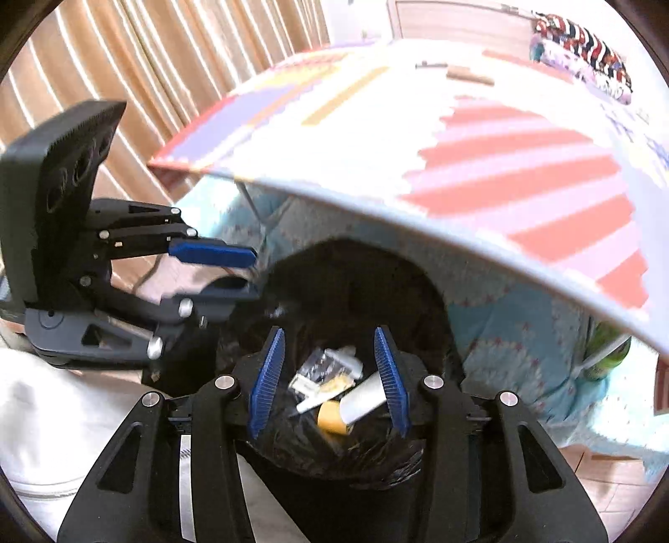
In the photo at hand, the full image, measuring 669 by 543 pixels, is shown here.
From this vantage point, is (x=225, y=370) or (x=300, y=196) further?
(x=225, y=370)

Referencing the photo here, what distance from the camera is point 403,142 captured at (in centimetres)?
16.2

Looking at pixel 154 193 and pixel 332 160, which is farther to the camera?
pixel 154 193

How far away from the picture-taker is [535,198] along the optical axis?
0.112 meters

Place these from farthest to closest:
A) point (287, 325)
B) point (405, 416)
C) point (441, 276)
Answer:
point (441, 276)
point (287, 325)
point (405, 416)

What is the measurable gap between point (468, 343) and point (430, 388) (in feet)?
1.017

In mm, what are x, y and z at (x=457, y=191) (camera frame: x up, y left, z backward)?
(46, -70, -128)

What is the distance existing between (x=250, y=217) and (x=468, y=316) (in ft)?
1.650

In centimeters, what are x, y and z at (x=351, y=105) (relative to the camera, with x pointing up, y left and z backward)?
(16.3, -1.7, -21.3)

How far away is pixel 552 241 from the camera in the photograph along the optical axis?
9.8 centimetres

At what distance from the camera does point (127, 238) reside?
12.3cm

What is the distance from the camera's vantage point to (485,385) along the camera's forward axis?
30.0cm

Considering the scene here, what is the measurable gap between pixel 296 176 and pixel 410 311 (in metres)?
0.161

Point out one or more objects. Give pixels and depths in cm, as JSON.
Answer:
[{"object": "foil wrapper", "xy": [322, 364], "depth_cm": 34.6}, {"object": "colourful patterned mat", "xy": [460, 146], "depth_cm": 14.8}, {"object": "pen", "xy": [431, 65], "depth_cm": 23.8}, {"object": "black bag", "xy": [356, 272], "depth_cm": 25.3}, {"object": "white tube", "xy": [364, 399], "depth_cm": 29.1}, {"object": "cardboard roll", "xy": [468, 77], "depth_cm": 20.1}]

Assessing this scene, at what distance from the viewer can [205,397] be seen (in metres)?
0.065

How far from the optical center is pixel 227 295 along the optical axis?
13.5 centimetres

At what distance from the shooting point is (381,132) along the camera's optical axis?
6.91 inches

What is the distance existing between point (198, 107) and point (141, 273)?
1017mm
